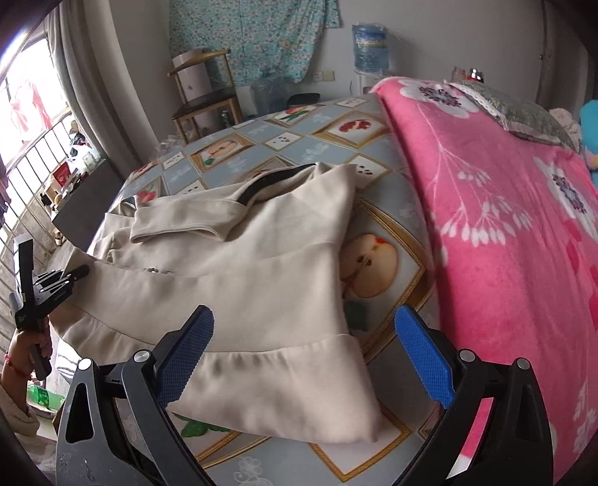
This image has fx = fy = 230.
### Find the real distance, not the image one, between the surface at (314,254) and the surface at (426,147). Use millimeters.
I get 282 millimeters.

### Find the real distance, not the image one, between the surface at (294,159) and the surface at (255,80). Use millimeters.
I get 1556 millimeters.

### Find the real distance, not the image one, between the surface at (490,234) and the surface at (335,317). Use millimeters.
I get 201 millimeters.

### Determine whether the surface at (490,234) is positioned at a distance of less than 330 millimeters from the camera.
Yes.

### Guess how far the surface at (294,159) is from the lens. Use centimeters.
Estimated at 37.8 centimeters.

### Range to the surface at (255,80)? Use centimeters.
Around 140.7 centimeters.

